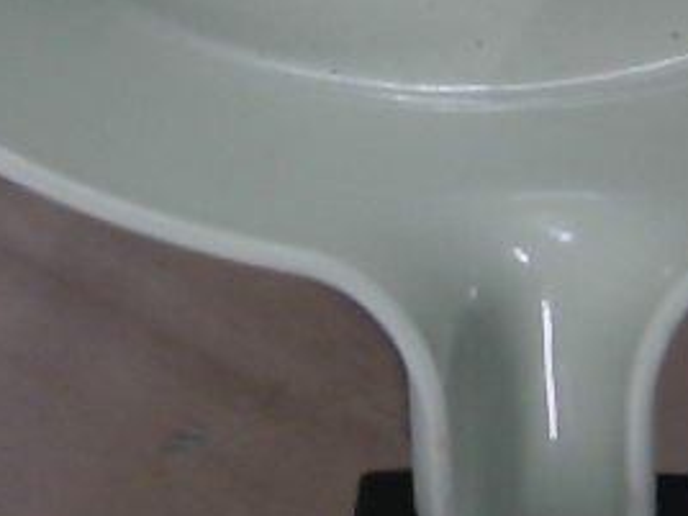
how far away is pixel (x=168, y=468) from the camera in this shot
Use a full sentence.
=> Pixel (x=168, y=468) sits 14.3 inches from the camera.
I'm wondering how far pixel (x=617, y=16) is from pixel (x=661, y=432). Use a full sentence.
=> The direct distance between pixel (x=661, y=432) and pixel (x=617, y=16) works out to 7.7 inches.
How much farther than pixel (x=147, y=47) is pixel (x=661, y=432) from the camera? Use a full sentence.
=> The depth of pixel (x=661, y=432) exceeds that of pixel (x=147, y=47) by 6.9 inches.
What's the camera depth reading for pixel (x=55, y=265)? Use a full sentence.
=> Pixel (x=55, y=265) appears at a camera distance of 14.0 inches.
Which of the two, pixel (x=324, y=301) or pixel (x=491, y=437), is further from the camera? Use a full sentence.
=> For pixel (x=324, y=301) versus pixel (x=491, y=437), the deeper object is pixel (x=324, y=301).
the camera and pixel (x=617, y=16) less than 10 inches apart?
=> Yes
